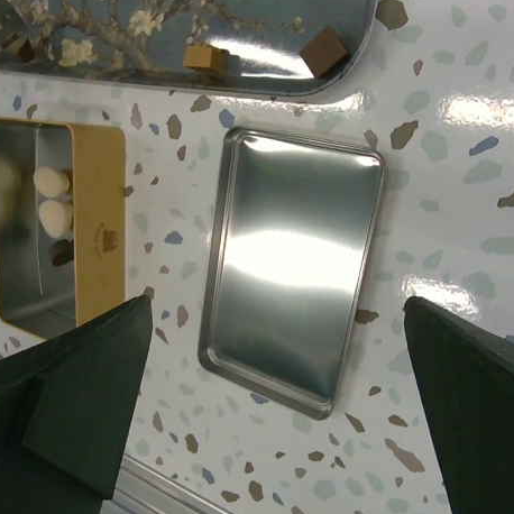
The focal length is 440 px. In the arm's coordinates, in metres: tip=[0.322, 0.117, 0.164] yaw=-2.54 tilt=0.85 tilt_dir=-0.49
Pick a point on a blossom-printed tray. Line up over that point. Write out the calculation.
Blossom-printed tray: pixel (104, 28)
Going straight down, the gripper lands at: (390, 251)
Error right in the image ≈ -0.232 m
Error up in the image ≈ 0.168 m
Image right, in the arm's axes = (cos(yaw), sin(yaw)) = (cos(-2.54), sin(-2.54)) = (-0.824, -0.566)
Image up, in the arm's axes = (-sin(yaw), cos(yaw)) = (0.566, -0.824)
Move = error right × image right + error up × image up = -0.232 × (-0.824, -0.566) + 0.168 × (0.566, -0.824) = (0.286, -0.007) m
Target = tip + move = (0.322, 0.117) + (0.286, -0.007) = (0.608, 0.110) m
Length of the move = √(0.286² + (-0.007)²) = 0.286 m
Lined up already (within 0.02 m)? 0.286 ≥ 0.02, so no
